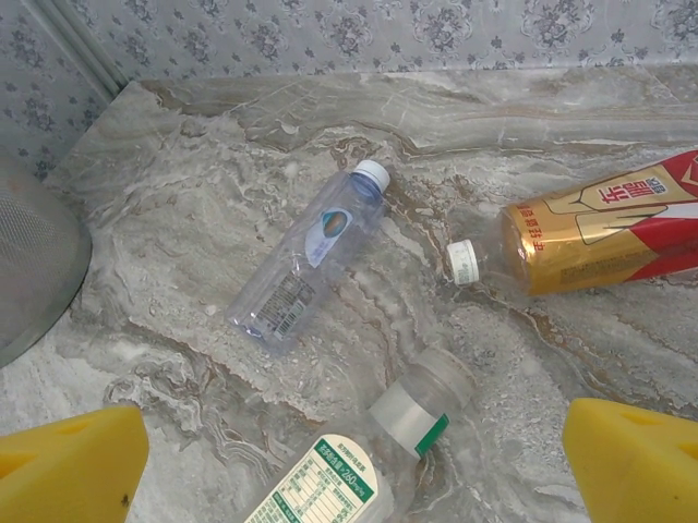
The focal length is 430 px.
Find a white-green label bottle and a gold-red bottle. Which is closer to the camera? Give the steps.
White-green label bottle: pixel (328, 484), depth ~ 21.5 cm
Gold-red bottle: pixel (589, 233), depth ~ 25.8 cm
Compare the depths: 21.5 < 25.8
Answer: white-green label bottle
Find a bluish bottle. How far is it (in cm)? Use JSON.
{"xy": [311, 256], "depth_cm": 32.6}
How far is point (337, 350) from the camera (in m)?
0.33
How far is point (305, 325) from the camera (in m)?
0.33
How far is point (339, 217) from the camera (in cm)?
33.8
